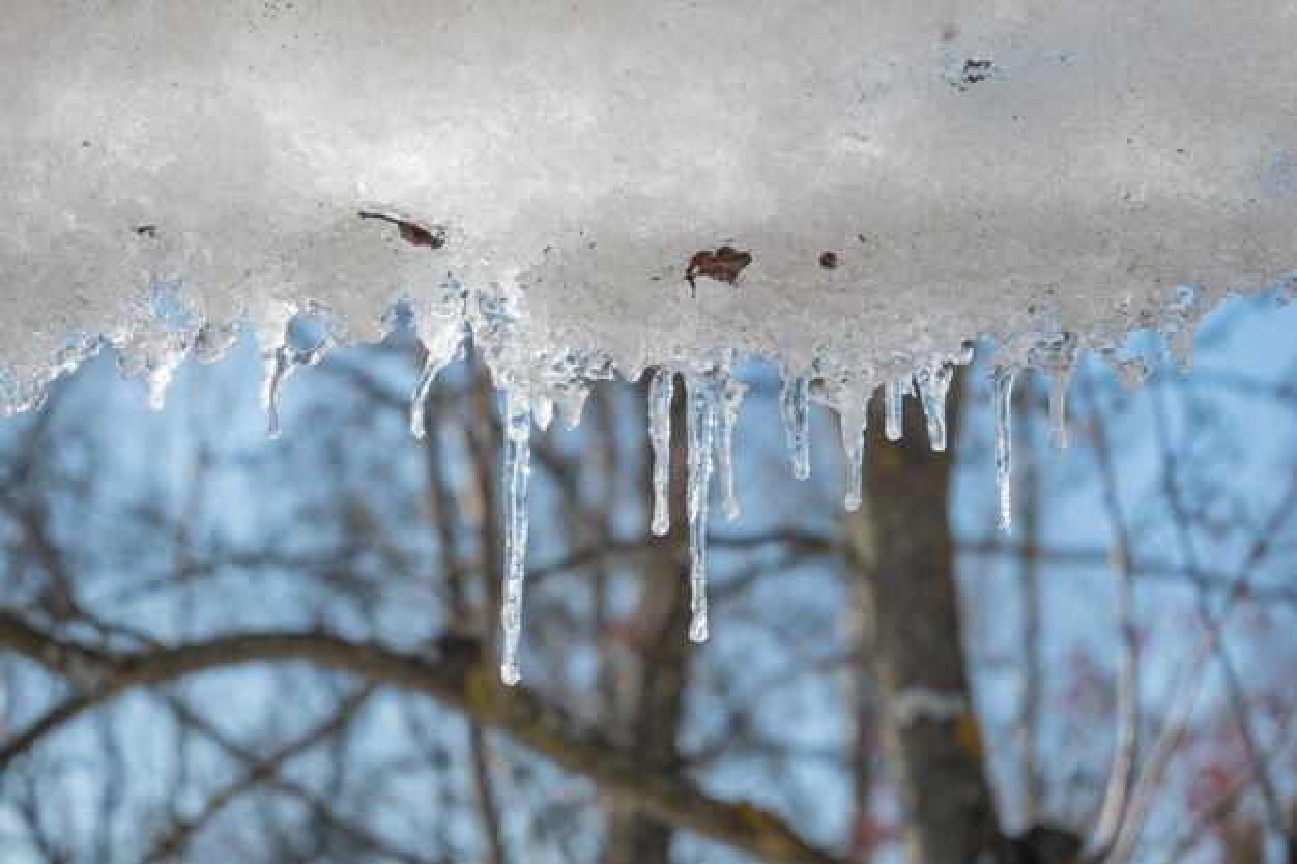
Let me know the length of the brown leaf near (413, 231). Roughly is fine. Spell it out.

Four centimetres

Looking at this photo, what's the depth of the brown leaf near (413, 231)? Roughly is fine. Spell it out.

Ninety-two centimetres

